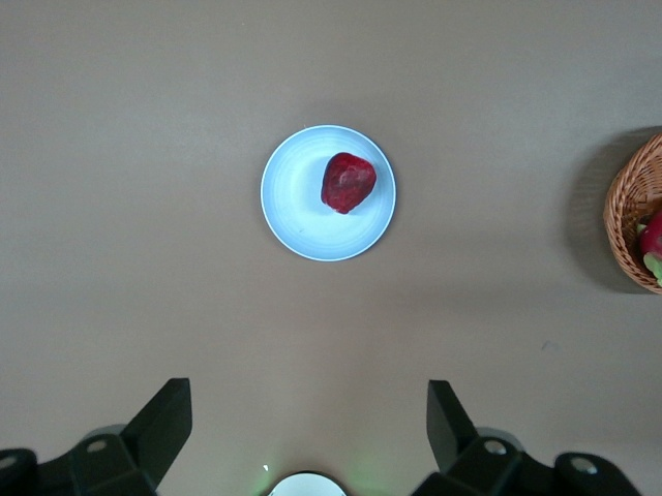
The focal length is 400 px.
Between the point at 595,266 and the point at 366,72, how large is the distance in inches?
18.01

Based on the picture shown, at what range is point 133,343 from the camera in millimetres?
673

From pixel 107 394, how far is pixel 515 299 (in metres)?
0.71

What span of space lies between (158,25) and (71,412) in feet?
2.17

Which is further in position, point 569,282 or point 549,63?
point 569,282

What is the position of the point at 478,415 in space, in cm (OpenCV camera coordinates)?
(24.3, 27.6, 67.1)

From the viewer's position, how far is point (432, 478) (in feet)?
0.28

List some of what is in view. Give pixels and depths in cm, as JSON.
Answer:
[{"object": "apple", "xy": [348, 182], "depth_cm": 51.9}, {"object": "basket", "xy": [627, 212], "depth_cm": 56.8}, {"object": "blue plate", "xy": [301, 212], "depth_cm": 61.7}, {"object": "bare worktop", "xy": [123, 154], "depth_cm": 61.4}]

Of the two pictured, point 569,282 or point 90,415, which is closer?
point 569,282

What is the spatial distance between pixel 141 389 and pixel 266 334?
0.25 m

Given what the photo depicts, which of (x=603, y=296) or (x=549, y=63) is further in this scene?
(x=603, y=296)

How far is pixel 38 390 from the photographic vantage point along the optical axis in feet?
2.29

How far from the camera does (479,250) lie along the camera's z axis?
620 mm

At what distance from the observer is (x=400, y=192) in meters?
0.61

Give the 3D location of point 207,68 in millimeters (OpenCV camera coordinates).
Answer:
(-187, -271, 586)

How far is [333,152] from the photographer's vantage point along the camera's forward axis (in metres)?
0.59

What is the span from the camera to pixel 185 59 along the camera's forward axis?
1.920ft

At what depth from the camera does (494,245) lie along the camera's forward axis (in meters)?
0.62
